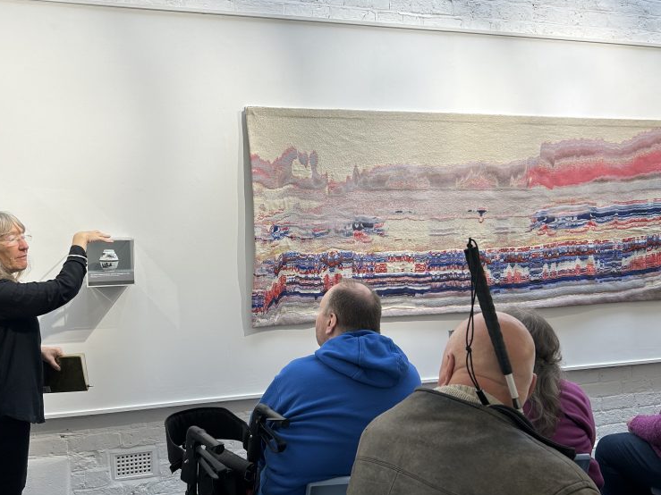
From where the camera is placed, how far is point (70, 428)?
10.1 feet

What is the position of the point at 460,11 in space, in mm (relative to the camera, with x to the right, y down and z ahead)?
(706, -1293, 3756)

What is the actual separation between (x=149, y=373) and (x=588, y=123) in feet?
9.33

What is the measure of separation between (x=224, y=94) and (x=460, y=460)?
254cm

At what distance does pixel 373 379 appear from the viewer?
6.46ft

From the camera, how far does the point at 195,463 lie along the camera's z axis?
2056 mm

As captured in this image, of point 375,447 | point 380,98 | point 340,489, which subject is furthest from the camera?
point 380,98

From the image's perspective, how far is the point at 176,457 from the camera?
7.06ft

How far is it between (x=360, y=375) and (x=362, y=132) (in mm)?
1848

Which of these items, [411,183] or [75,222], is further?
[411,183]

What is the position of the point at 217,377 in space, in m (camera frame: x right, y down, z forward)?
(-0.57, 0.66, 3.31)

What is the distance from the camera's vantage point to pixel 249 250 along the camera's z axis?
3.34 m

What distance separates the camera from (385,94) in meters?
3.59

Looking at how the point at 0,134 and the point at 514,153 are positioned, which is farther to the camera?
the point at 514,153

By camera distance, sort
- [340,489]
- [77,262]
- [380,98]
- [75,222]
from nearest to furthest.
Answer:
[340,489], [77,262], [75,222], [380,98]

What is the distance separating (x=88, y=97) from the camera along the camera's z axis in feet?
9.96

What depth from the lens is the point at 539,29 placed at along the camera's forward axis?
394 centimetres

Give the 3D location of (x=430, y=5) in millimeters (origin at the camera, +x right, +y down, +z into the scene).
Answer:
(535, -1301, 3685)

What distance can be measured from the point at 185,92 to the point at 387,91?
1075 mm

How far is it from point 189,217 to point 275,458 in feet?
5.18

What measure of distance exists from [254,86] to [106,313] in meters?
1.33

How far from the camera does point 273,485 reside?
6.47 ft

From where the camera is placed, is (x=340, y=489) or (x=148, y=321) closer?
(x=340, y=489)
